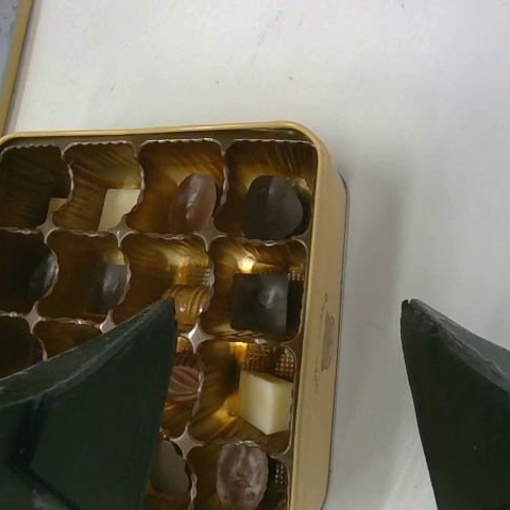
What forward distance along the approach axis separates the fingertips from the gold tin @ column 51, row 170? Estimated 10.4 cm.
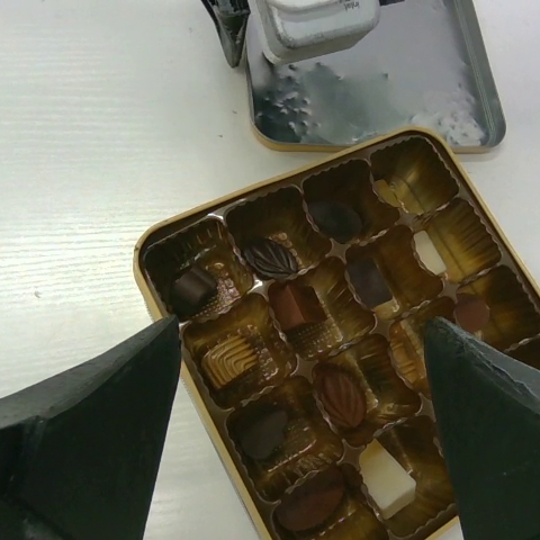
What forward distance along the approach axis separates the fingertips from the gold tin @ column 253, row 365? Estimated 3.0 cm.
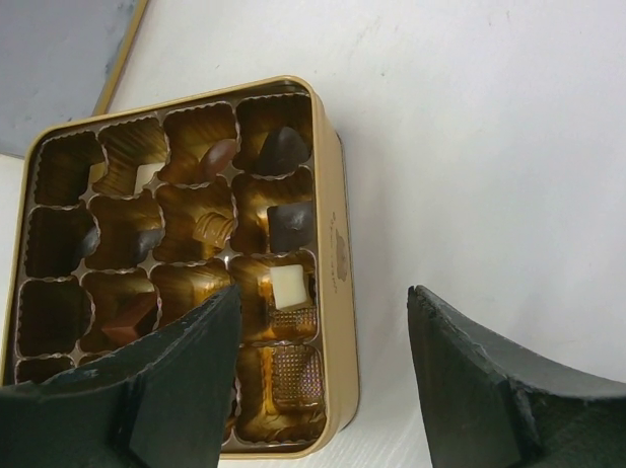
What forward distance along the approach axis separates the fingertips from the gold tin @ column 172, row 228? Estimated 7.4 cm.
